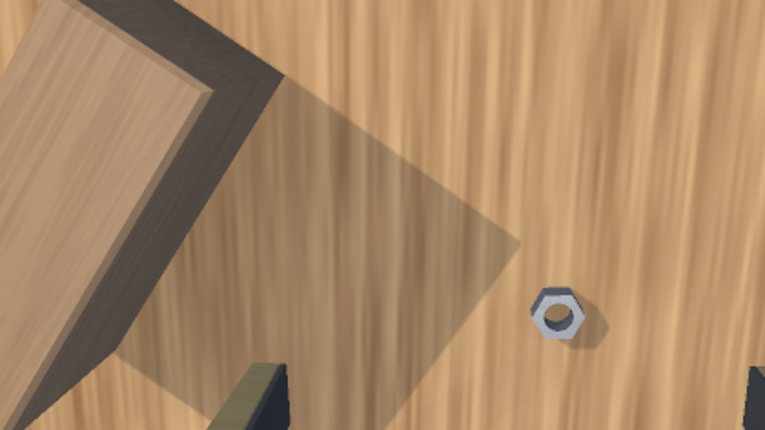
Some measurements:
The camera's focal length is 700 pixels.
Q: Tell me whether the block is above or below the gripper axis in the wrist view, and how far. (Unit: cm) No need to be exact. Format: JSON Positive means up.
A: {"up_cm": 4}
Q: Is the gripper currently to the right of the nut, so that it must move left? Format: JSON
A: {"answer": false}
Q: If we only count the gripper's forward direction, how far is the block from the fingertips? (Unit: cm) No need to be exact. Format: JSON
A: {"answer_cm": 1}
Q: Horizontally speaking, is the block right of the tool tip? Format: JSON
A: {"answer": false}
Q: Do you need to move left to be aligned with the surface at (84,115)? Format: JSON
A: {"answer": true}
